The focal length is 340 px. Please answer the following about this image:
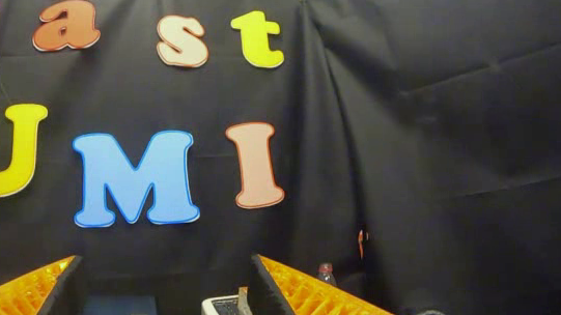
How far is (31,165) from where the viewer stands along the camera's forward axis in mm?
755

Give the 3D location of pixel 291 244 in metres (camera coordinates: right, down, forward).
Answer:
(0.049, 0.316, 1.068)

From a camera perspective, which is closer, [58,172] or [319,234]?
[58,172]

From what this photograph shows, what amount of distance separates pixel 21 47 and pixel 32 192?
0.574m

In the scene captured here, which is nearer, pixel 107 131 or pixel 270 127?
pixel 107 131

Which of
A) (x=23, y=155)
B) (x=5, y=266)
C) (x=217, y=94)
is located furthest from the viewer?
(x=217, y=94)

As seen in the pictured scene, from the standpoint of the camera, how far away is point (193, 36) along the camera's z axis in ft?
3.711

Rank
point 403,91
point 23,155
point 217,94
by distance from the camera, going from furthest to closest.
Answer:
point 217,94, point 403,91, point 23,155

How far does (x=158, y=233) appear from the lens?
885 mm

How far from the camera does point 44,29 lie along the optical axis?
875 mm

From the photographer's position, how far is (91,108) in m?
0.884

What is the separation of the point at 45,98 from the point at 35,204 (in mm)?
374

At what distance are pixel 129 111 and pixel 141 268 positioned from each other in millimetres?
538

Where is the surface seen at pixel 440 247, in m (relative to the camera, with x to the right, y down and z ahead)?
(0.435, 0.266, 0.793)

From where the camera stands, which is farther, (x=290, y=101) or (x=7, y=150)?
(x=290, y=101)

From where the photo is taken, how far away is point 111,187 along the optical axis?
0.852 m

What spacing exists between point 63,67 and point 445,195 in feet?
3.916

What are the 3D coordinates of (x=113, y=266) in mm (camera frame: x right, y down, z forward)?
(-428, 356, 802)

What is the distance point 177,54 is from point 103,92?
31.0 cm

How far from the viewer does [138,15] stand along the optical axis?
3.471 ft

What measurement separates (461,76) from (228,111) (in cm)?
73.3

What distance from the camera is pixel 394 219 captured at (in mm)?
913

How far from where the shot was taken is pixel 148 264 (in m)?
0.852
